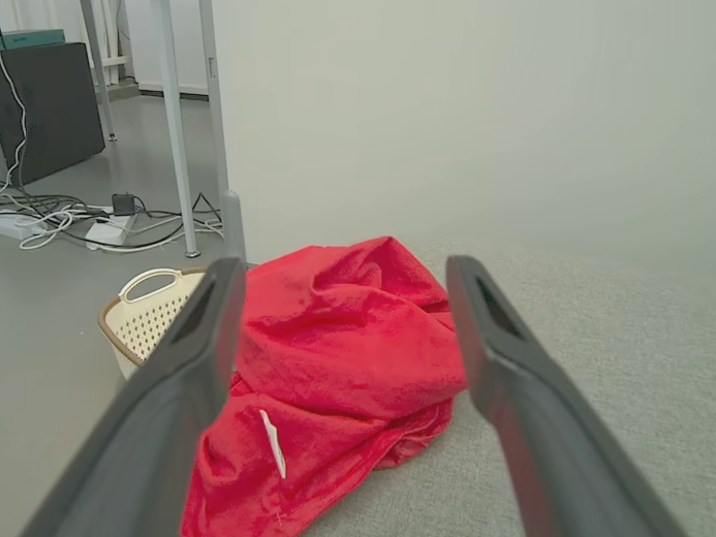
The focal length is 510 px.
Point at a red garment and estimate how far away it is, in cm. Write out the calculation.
Location: (350, 364)
Edges: (297, 534), (382, 239)
Size in pixels = √((382 − 297)² + (534 − 239)²) = 307 px
Real size ≈ 18.7 cm
Distance from the camera = focal length × real size ÷ size in pixels = 510 × 18.7 ÷ 307 = 31.1 cm
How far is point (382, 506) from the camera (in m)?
0.261
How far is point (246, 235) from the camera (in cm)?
110.1
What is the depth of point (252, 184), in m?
1.039
